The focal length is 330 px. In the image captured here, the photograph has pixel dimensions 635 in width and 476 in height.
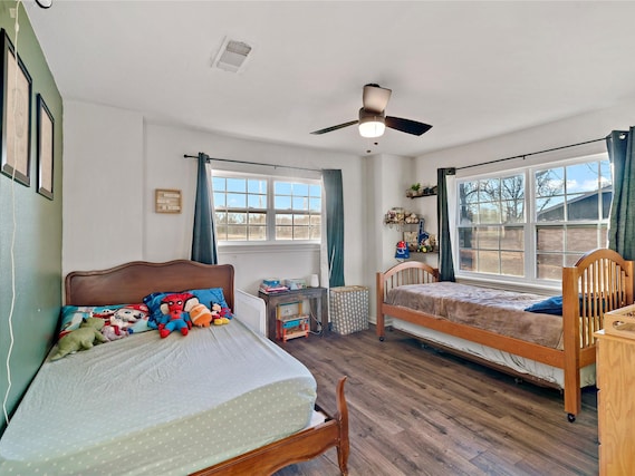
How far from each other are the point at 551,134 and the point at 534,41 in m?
1.81

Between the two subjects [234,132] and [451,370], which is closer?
[451,370]

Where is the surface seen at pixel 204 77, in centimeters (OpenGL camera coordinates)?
(-80, 115, -239)

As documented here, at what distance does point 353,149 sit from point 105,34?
10.1ft

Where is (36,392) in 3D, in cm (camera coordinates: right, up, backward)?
(-139, -77, -168)

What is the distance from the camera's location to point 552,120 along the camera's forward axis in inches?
129

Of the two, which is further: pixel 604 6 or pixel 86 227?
pixel 86 227

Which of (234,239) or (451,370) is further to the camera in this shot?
(234,239)

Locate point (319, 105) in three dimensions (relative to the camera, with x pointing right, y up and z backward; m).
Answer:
(0.02, 1.15, -2.87)

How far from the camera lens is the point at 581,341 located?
2327mm

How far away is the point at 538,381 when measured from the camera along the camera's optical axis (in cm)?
253

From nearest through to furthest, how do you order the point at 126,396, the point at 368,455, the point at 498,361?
the point at 126,396, the point at 368,455, the point at 498,361

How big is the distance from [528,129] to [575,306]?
2.15 m

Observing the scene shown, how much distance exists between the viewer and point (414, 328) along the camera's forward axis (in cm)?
368

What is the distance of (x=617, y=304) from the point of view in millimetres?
2628

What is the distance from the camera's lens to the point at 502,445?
6.54 feet

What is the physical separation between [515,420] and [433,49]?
2499 mm

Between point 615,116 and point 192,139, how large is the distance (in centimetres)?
407

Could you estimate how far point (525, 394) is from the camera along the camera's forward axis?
103 inches

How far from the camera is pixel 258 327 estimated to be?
308 centimetres

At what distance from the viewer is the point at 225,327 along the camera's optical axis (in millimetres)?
2778

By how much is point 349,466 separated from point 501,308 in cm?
179

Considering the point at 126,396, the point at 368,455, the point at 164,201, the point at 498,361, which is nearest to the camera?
the point at 126,396
